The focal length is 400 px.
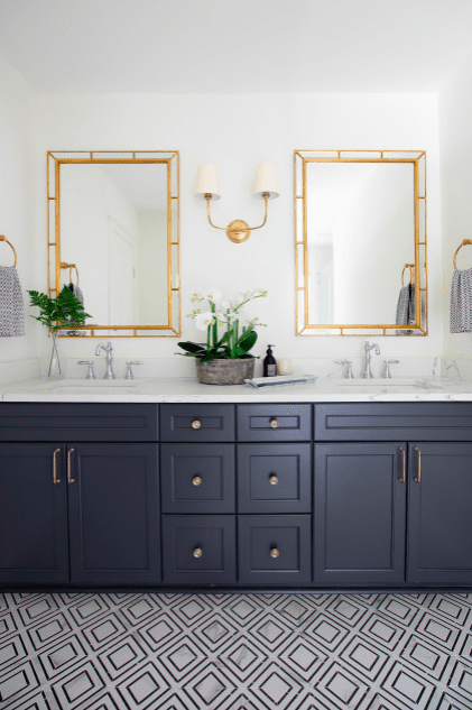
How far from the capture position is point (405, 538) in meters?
1.63

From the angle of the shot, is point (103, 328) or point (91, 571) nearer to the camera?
point (91, 571)

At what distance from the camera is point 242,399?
5.24 ft

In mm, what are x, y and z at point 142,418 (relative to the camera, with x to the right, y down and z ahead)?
(-380, 261, 1625)

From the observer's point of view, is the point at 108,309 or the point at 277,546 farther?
the point at 108,309

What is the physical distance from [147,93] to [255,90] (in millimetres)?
587

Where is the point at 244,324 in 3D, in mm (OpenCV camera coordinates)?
(50, -167, 2197)

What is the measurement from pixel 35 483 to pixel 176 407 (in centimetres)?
67

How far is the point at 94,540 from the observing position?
1645 millimetres

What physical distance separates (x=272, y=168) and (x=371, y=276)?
78cm

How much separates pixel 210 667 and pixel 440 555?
3.27 ft

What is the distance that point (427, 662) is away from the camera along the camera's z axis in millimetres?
1359

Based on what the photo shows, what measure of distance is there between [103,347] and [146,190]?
2.94 feet

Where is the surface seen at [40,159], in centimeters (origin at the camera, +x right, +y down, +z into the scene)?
(-108, -108, 219)

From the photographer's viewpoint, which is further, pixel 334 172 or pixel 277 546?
pixel 334 172

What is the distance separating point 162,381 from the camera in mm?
2057

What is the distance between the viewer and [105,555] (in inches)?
64.7

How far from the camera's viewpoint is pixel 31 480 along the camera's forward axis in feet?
5.40

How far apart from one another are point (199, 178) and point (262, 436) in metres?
1.40

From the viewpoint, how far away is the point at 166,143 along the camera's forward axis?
2189 millimetres

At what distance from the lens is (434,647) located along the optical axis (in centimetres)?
142
